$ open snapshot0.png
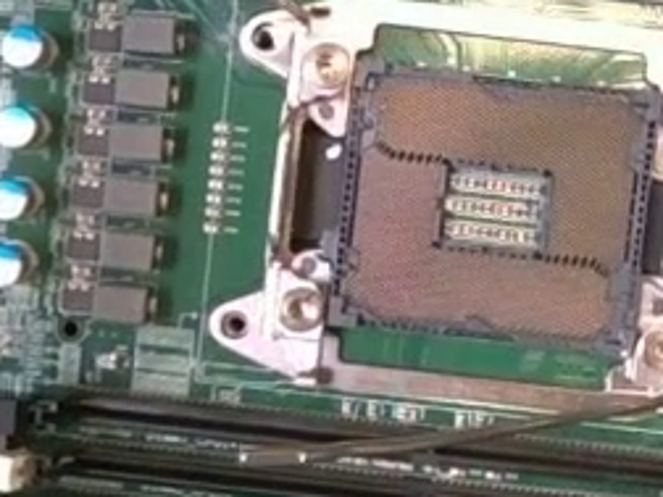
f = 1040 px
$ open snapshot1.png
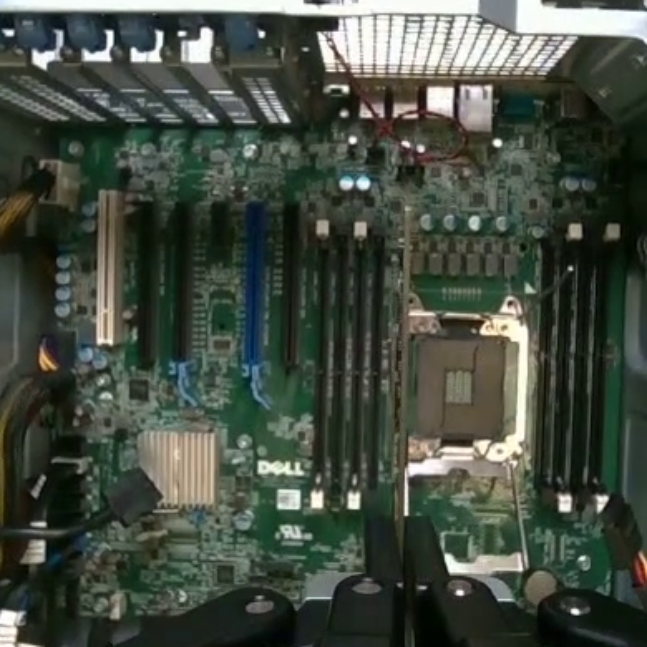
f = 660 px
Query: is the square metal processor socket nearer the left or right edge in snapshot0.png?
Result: right
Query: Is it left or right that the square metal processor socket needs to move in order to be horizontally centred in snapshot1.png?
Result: left
